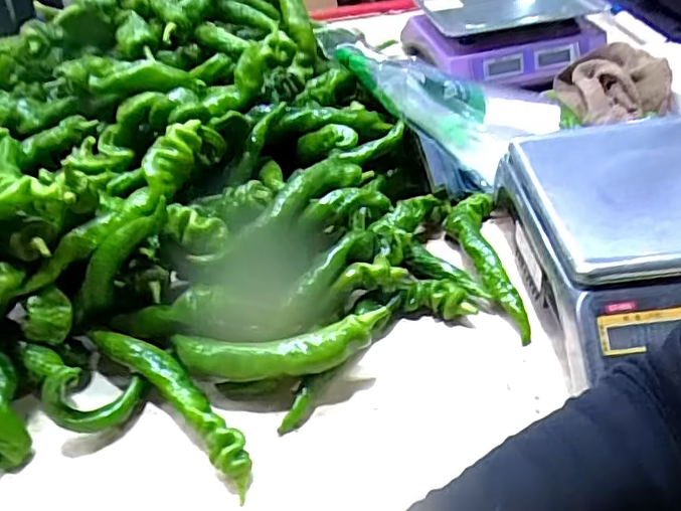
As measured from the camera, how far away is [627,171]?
1.981ft

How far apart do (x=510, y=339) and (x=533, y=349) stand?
0.024 metres

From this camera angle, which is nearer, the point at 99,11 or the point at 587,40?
the point at 99,11

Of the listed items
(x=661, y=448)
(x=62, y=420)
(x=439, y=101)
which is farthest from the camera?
(x=439, y=101)

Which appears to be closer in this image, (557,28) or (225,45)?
(225,45)

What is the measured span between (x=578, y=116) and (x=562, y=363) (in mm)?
441

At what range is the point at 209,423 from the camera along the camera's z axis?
50.7cm

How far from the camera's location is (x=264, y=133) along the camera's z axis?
0.648m

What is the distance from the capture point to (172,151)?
56.6 cm

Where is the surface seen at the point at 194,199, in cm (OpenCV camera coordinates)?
(-15.5, -5.9, 62.8)

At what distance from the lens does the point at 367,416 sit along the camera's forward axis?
1.772 ft

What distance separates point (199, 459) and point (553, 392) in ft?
1.054

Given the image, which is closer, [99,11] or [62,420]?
[62,420]

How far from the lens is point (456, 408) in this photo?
0.543m

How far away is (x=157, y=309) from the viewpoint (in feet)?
1.859

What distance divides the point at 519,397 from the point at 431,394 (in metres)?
0.080

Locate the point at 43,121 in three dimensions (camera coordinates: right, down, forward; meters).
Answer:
(-0.357, -0.162, 0.714)

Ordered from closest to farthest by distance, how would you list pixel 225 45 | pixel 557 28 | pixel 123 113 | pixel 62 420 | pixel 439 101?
1. pixel 62 420
2. pixel 123 113
3. pixel 225 45
4. pixel 439 101
5. pixel 557 28

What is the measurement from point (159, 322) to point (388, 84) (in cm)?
41.5

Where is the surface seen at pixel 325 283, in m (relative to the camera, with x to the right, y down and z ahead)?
(-0.014, 0.027, 0.568)

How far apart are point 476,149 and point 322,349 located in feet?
1.365

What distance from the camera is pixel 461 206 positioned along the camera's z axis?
0.725 meters

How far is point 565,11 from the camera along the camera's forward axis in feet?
3.740
